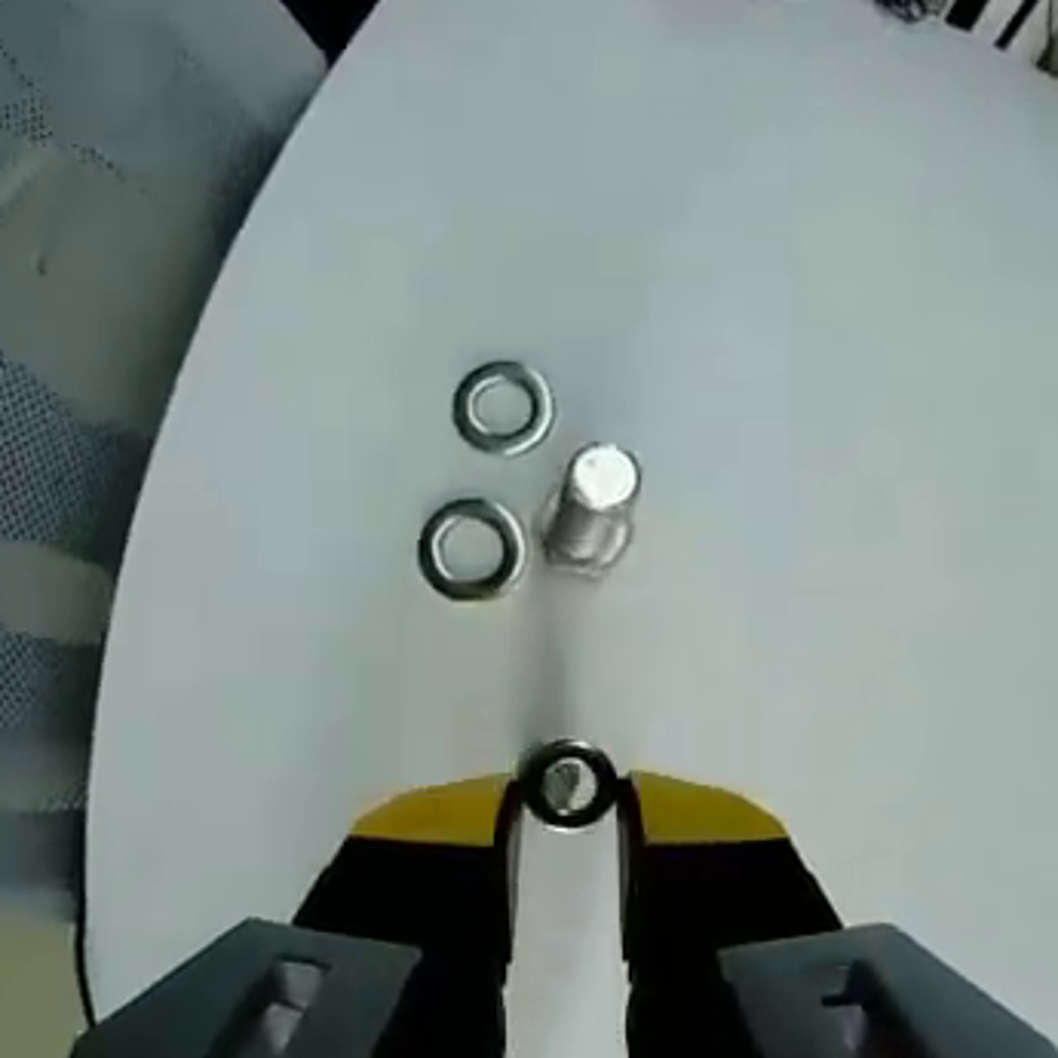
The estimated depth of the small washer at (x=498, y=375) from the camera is 9.4 inches.
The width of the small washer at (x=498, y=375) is 1.4 inches.
